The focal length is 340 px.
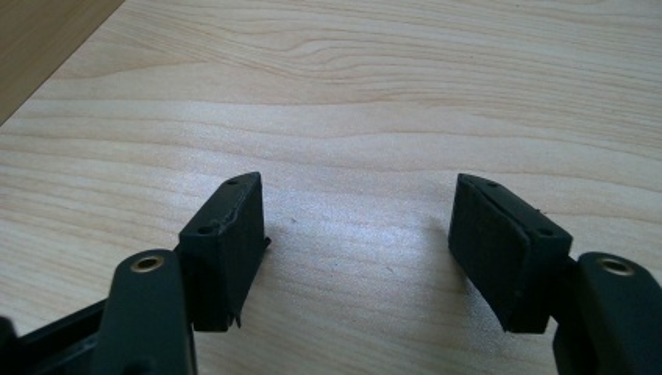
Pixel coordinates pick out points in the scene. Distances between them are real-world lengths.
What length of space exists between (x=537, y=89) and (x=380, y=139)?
0.236 feet

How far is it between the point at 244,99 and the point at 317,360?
98 mm

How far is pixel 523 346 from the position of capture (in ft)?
0.302

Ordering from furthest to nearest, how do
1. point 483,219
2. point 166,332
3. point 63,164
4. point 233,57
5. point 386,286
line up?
1. point 233,57
2. point 63,164
3. point 386,286
4. point 483,219
5. point 166,332

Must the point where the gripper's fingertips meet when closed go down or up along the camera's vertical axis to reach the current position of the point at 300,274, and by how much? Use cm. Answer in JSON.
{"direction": "down", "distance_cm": 1.9}

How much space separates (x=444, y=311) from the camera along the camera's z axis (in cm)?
9.6

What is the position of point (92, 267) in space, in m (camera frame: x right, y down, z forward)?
(-0.072, 0.025, 0.102)

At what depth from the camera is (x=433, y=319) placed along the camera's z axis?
0.313 feet

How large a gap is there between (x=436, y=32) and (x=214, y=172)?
118 mm

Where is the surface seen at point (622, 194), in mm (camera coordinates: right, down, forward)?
(100, 3, 115)

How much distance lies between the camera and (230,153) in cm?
12.3

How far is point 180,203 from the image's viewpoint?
0.370 ft

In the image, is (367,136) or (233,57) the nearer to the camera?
(367,136)

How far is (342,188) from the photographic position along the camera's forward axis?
11.6 cm

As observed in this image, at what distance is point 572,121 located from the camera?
131mm

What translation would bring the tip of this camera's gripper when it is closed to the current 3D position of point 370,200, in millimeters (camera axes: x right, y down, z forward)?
(5, -2, 1)

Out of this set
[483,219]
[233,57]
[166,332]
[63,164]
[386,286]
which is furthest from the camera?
[233,57]

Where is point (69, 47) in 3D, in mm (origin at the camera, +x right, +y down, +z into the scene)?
(-113, -60, 145)

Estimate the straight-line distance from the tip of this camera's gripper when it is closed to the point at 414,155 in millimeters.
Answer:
30

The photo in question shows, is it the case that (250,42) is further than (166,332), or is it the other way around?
(250,42)

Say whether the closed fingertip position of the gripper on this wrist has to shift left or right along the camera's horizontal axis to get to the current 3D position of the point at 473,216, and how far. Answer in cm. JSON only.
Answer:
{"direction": "right", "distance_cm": 2.5}

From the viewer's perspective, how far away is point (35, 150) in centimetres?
12.3

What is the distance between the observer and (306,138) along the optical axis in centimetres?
12.6

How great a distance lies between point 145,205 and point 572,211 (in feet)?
0.465

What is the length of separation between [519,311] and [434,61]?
112mm

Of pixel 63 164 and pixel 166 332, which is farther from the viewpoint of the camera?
pixel 63 164
